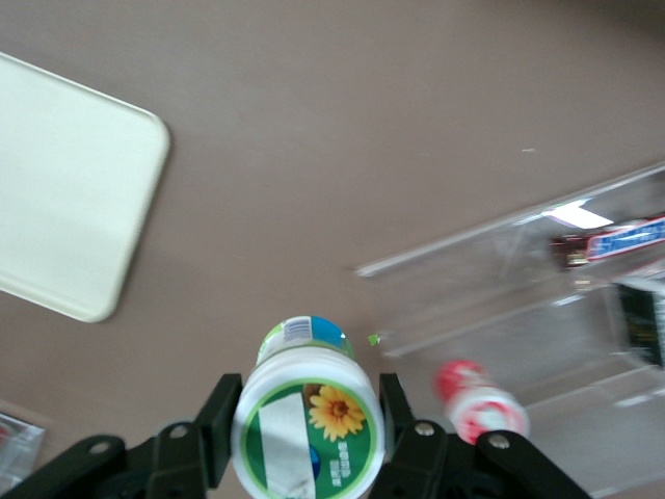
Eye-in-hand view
Operator: Point x=632, y=455 is how far from the camera? Use cm. Answer in a sentence.
Robot: In camera coordinates, point x=632, y=455 has a depth of 49.5 cm.
Operator: Need the farther of point x=548, y=226 and the green flower label at x=308, y=424 from the camera. Answer in a sentence.
Robot: In this photo, of point x=548, y=226 and the green flower label at x=308, y=424, the more distant one is point x=548, y=226.
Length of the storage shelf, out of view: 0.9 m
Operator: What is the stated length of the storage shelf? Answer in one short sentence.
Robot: The storage shelf is 0.9 m long.
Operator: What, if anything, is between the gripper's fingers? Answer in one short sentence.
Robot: A white container with a round green label showing a yellow flower is between the fingers.
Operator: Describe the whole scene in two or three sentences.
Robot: A black gripper is at the bottom of the view, with a white container between its fingers, above a plain brownish-grey surface. A pale rectangular object with rounded corners lies at the left. At the right, a clear plastic bin holds a few packaged items, including a dark wrapper with a blue and red label and a red and white bottle.
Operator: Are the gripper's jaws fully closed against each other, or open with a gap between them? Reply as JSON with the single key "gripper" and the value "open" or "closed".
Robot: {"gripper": "open"}
